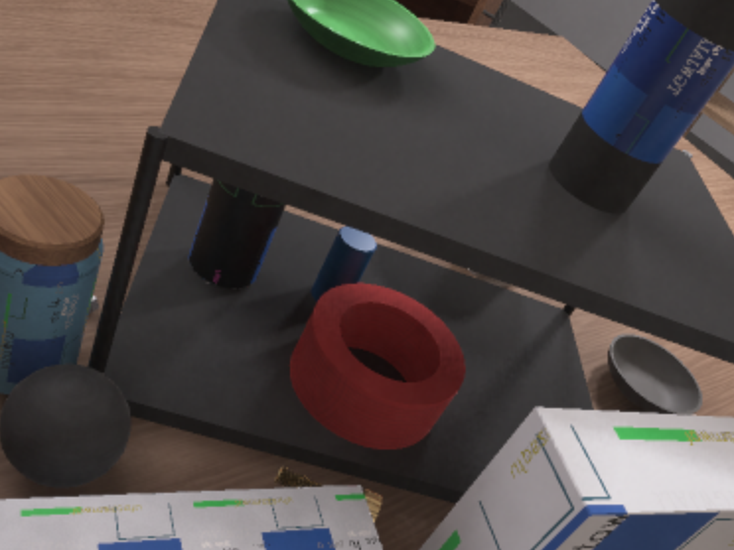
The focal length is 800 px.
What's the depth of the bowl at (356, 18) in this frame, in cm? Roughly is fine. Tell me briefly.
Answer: Depth: 57 cm.
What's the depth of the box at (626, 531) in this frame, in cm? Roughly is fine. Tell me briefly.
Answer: Depth: 37 cm.
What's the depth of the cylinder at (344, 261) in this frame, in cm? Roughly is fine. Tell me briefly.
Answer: Depth: 60 cm.
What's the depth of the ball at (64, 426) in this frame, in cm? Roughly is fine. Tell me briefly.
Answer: Depth: 40 cm.
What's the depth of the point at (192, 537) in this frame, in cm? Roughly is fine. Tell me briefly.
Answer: Depth: 38 cm.
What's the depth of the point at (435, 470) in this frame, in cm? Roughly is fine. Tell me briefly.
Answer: Depth: 54 cm.
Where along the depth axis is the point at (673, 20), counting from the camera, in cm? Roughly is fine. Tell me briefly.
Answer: About 45 cm.
